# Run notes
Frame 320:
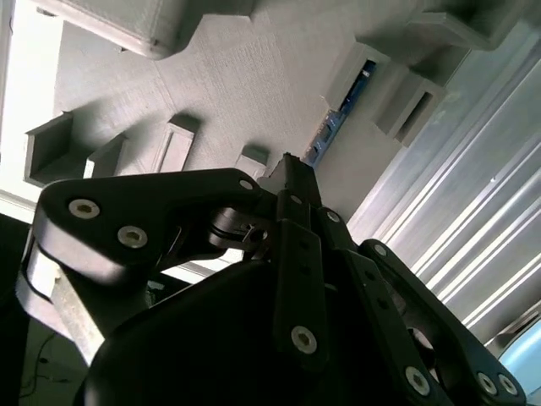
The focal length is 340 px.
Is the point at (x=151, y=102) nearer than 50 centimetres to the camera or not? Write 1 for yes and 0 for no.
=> 1
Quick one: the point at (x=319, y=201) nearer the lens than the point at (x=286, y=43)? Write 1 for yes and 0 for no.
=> 1
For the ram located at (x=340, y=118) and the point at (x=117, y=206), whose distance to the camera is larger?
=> Between the point at (x=117, y=206) and the ram located at (x=340, y=118), the one that lies farther from the camera is the ram located at (x=340, y=118).
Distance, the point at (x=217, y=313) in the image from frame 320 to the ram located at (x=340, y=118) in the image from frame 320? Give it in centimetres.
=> The point at (x=217, y=313) in the image from frame 320 and the ram located at (x=340, y=118) in the image from frame 320 sit about 13.4 centimetres from each other.
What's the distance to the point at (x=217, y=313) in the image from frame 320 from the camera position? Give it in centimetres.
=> The estimated depth of the point at (x=217, y=313) in the image from frame 320 from the camera is 7.2 centimetres.
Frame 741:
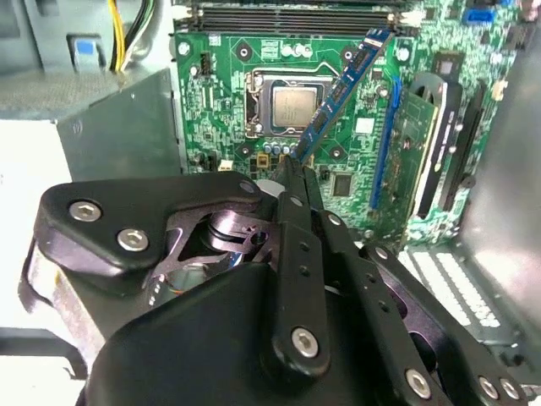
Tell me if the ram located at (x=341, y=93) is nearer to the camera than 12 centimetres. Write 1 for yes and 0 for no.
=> 0
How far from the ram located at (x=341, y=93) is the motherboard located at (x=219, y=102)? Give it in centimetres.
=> The Euclidean distance from the motherboard located at (x=219, y=102) to the ram located at (x=341, y=93) measures 11.0 centimetres.
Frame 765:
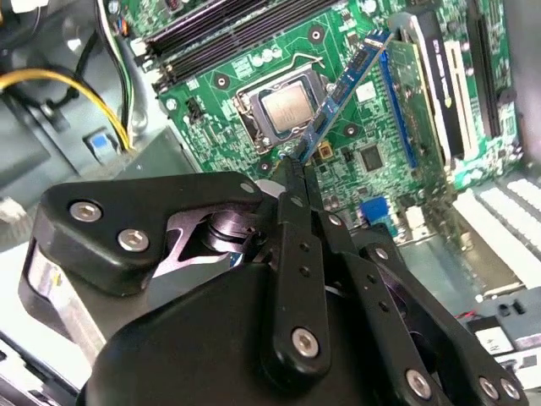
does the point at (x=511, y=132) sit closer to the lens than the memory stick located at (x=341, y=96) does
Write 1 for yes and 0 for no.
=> 0
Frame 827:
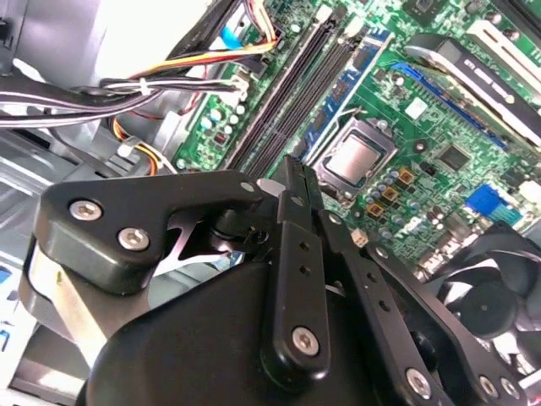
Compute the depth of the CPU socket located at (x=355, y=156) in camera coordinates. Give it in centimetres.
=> The CPU socket located at (x=355, y=156) has a depth from the camera of 26.0 centimetres.
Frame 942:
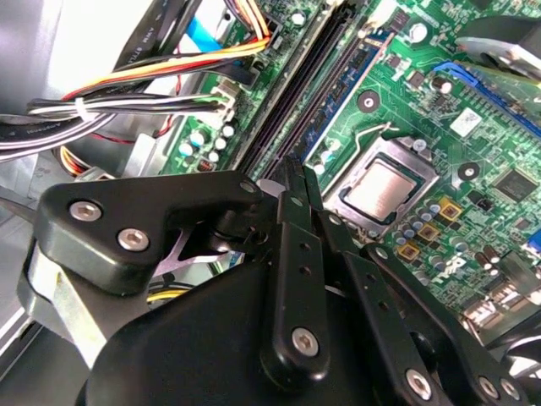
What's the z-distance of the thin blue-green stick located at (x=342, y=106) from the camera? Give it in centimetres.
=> The camera sees the thin blue-green stick located at (x=342, y=106) at a depth of 18.0 centimetres.
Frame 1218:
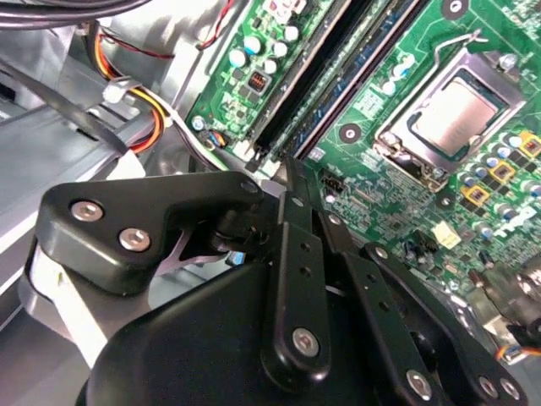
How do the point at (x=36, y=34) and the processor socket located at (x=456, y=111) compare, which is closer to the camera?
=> Of the point at (x=36, y=34) and the processor socket located at (x=456, y=111), the camera is closer to the point at (x=36, y=34).
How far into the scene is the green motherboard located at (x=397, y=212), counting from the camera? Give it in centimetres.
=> From the lens, the green motherboard located at (x=397, y=212) is about 21.0 centimetres away.
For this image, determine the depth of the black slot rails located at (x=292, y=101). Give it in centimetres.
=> The photo places the black slot rails located at (x=292, y=101) at a depth of 17.2 centimetres.
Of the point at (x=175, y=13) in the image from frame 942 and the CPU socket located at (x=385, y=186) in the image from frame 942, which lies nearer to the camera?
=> The nearer to the camera, of the point at (x=175, y=13) in the image from frame 942 and the CPU socket located at (x=385, y=186) in the image from frame 942, is the point at (x=175, y=13) in the image from frame 942.
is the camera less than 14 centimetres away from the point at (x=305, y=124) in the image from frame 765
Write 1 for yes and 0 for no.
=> 0
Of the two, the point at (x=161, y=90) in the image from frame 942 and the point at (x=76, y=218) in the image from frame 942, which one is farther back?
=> Of the point at (x=161, y=90) in the image from frame 942 and the point at (x=76, y=218) in the image from frame 942, the one farther from the camera is the point at (x=161, y=90) in the image from frame 942.
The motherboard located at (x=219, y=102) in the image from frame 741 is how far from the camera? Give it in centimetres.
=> The camera sees the motherboard located at (x=219, y=102) in the image from frame 741 at a depth of 25.9 centimetres.
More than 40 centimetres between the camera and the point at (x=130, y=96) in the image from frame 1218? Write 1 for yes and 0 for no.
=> 0
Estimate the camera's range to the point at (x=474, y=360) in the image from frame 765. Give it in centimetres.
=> The camera sees the point at (x=474, y=360) in the image from frame 765 at a depth of 8.7 centimetres.
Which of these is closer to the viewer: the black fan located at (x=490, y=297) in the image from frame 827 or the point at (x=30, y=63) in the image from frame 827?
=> In the depth comparison of the black fan located at (x=490, y=297) in the image from frame 827 and the point at (x=30, y=63) in the image from frame 827, the closer one is the black fan located at (x=490, y=297) in the image from frame 827.
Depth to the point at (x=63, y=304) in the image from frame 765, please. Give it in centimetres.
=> The camera sees the point at (x=63, y=304) in the image from frame 765 at a depth of 7.4 centimetres.
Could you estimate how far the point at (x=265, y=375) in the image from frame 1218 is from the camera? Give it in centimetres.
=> Seen from the camera, the point at (x=265, y=375) in the image from frame 1218 lies at a depth of 6.3 centimetres.
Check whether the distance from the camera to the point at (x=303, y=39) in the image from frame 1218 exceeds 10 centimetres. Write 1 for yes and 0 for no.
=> 1
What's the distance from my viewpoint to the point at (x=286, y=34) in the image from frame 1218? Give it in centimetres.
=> Along the camera's viewing axis, the point at (x=286, y=34) in the image from frame 1218 is 15.4 centimetres out.
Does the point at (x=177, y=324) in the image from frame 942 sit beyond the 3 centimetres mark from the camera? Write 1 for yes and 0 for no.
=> 1
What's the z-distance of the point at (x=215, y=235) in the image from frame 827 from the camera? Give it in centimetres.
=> From the lens, the point at (x=215, y=235) in the image from frame 827 is about 11.2 centimetres away.
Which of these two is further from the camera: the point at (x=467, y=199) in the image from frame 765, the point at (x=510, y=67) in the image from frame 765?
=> Depth comparison of the point at (x=467, y=199) in the image from frame 765 and the point at (x=510, y=67) in the image from frame 765: the farther is the point at (x=467, y=199) in the image from frame 765.
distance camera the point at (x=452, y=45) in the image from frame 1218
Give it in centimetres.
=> The range from the camera to the point at (x=452, y=45) in the image from frame 1218 is 16.0 centimetres.
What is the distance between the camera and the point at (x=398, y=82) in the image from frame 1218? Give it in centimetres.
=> The point at (x=398, y=82) in the image from frame 1218 is at a depth of 17.2 centimetres.
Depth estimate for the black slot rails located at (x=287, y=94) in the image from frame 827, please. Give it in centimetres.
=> The black slot rails located at (x=287, y=94) in the image from frame 827 lies at roughly 24.0 centimetres from the camera.
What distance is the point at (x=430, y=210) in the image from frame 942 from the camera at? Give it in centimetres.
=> Measured from the camera, the point at (x=430, y=210) in the image from frame 942 is 20.3 centimetres away.
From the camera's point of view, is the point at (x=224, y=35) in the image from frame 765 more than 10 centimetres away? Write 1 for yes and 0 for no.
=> 1
